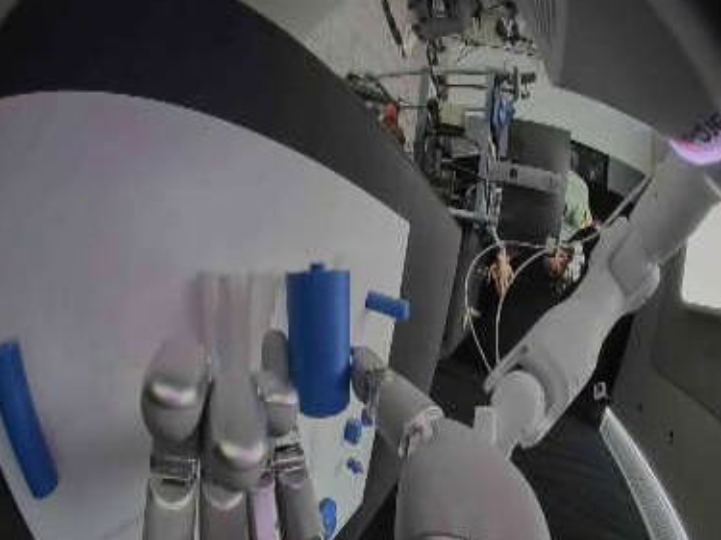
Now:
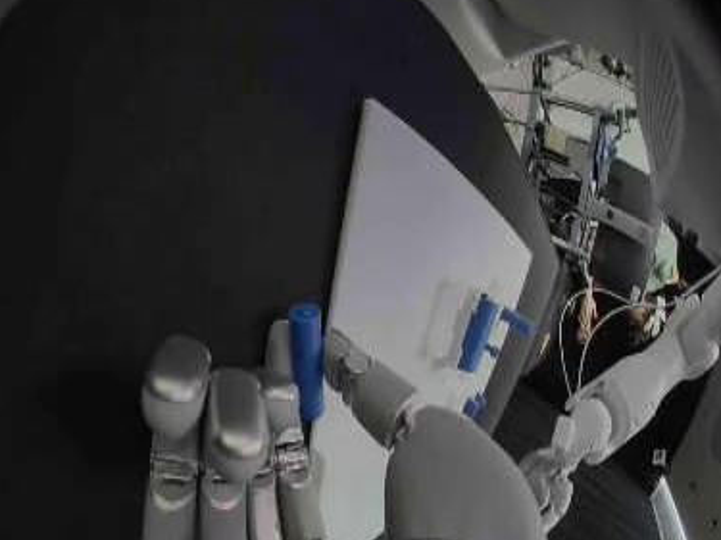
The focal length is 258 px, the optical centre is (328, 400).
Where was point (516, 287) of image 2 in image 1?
[392, 262]
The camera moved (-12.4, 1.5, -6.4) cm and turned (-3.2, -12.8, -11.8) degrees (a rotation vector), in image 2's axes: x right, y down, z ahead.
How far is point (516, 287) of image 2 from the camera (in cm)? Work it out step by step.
Same point in image 1: (392, 262)
Lens distortion: too large to triangulate
Depth by eye ≈ 32.2 cm
